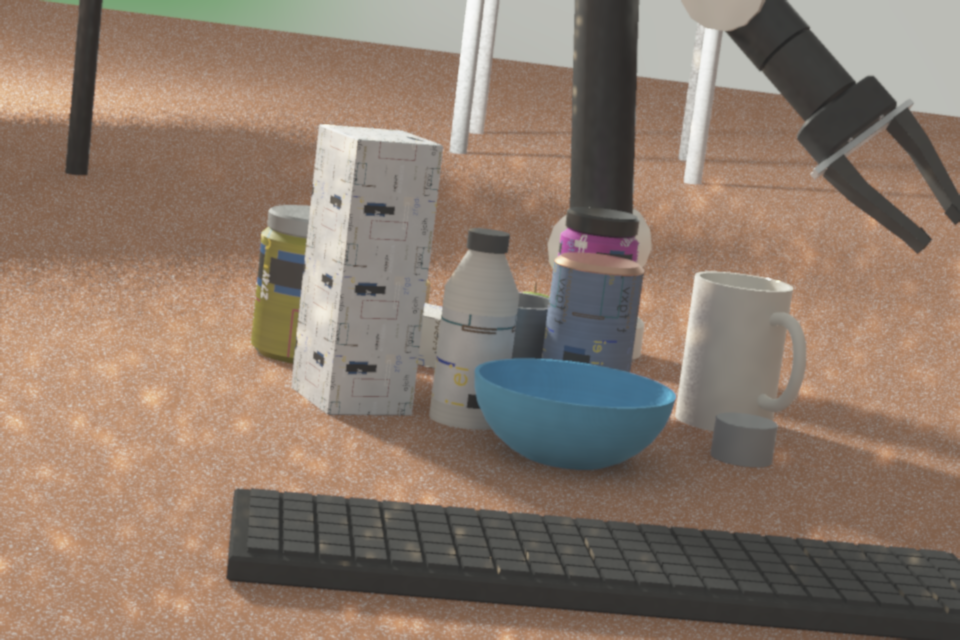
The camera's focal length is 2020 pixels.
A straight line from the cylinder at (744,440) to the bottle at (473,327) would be 0.2 m long.
